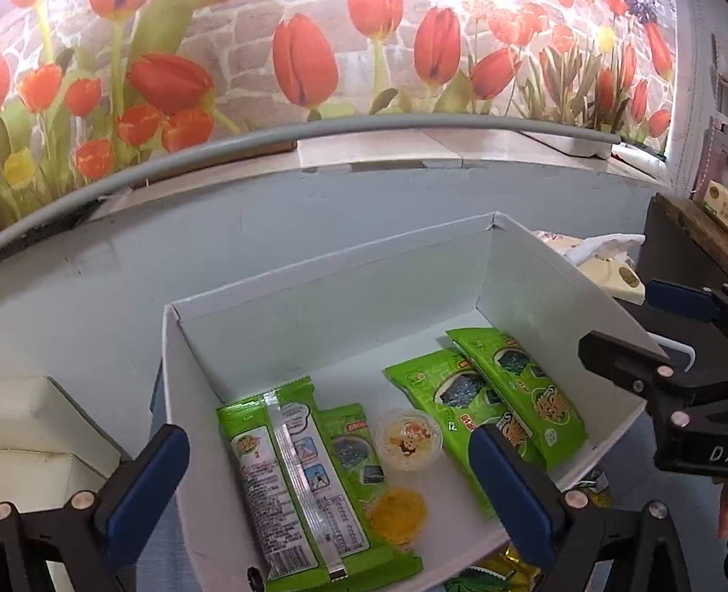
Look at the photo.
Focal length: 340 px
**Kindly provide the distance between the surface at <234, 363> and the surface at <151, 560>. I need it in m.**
About 0.18 meters apart.

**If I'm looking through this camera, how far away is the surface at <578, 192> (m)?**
Roughly 0.45 meters from the viewpoint.

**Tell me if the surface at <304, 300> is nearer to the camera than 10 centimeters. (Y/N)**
N

